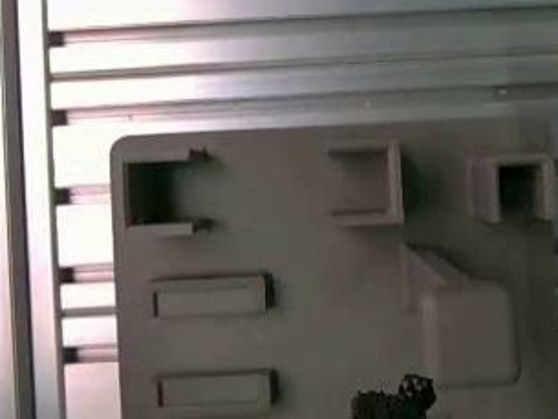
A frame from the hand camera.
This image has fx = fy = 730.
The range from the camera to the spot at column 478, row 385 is 8.8 in.
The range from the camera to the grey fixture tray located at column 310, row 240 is 14.2 in.
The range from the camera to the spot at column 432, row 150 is 14.0 in.
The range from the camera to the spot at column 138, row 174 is 13.5 in.
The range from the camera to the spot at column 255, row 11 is 14.3 in.
